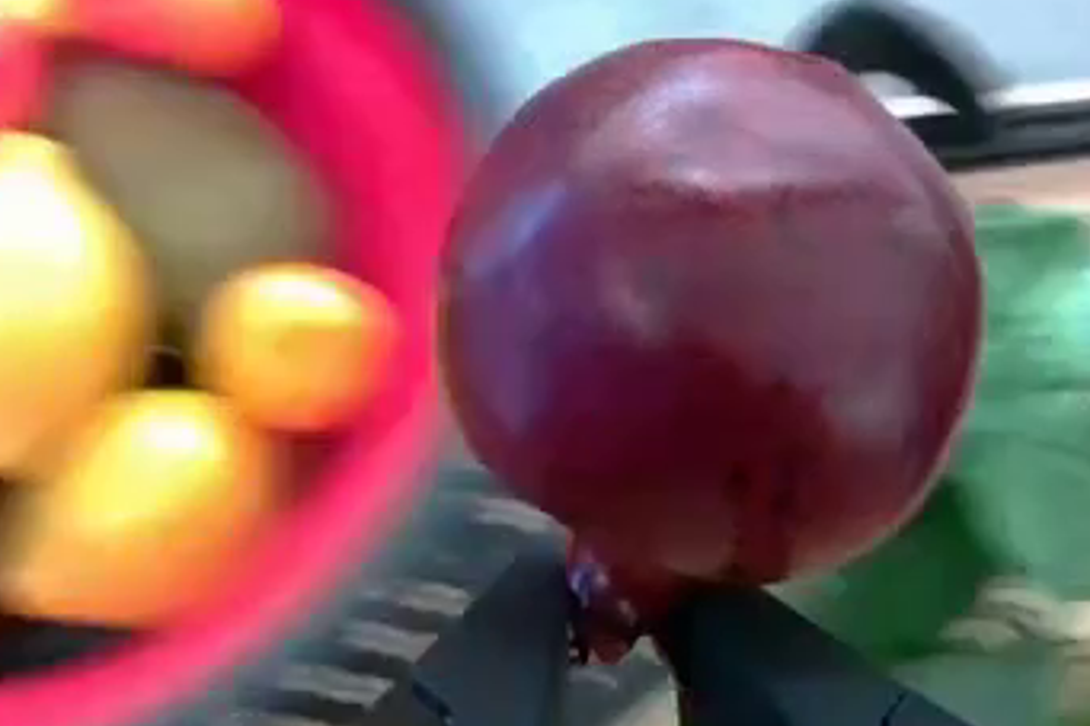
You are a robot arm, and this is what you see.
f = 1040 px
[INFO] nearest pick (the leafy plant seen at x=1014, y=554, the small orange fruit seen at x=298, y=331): the small orange fruit
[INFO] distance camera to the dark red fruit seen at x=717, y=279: 2.9 inches
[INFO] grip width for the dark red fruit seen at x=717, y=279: 1.7 inches
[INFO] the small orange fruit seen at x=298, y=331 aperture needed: 1.5 inches
